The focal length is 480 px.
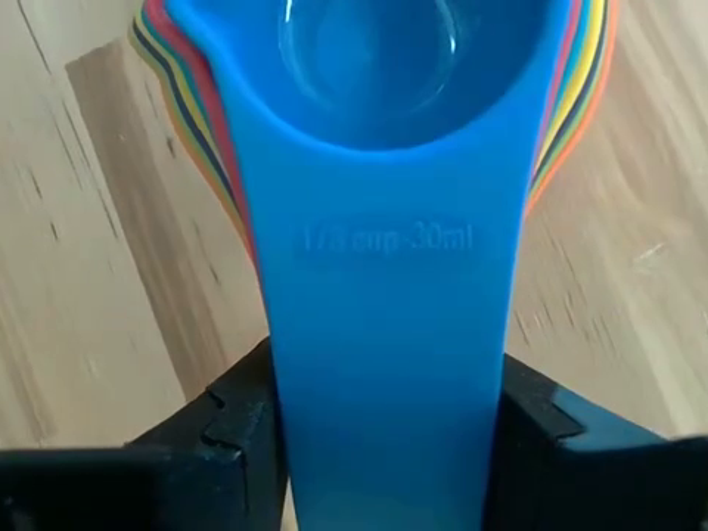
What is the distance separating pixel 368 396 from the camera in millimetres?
75

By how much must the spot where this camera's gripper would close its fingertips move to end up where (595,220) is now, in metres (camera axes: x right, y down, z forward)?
(0.064, -0.032, 0.028)

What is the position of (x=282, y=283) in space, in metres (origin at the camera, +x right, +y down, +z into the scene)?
(-0.011, 0.003, 0.071)

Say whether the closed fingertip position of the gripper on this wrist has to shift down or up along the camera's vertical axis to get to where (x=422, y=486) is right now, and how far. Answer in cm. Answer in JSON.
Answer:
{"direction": "down", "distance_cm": 1.8}

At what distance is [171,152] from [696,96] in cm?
15.3

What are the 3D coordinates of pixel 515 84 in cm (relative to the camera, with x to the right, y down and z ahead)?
(2.2, -2.5, 6.6)

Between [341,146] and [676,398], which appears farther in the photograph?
[676,398]

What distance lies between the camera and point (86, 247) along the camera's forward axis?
0.499ft

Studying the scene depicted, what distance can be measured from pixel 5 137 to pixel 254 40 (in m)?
0.14

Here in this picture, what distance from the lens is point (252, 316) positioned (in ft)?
0.48

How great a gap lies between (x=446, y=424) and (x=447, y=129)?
45mm

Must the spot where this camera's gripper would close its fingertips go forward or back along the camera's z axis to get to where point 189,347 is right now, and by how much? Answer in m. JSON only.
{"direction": "forward", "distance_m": 0.039}

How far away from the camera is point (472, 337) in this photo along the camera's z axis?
73 millimetres

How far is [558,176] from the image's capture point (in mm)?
139

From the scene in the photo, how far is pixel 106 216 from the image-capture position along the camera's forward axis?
0.497 feet

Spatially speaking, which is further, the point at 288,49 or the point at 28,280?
the point at 28,280

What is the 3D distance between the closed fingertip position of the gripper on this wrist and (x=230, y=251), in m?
0.06

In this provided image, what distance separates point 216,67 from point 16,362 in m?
0.14

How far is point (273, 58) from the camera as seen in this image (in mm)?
69

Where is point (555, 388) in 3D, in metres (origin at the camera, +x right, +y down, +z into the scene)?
(0.031, 0.019, 0.076)

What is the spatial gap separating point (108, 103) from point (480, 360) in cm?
14.4

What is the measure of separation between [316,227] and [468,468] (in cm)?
4.7

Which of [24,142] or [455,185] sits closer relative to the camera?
[455,185]

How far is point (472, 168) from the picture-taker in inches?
2.65

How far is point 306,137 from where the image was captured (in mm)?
66
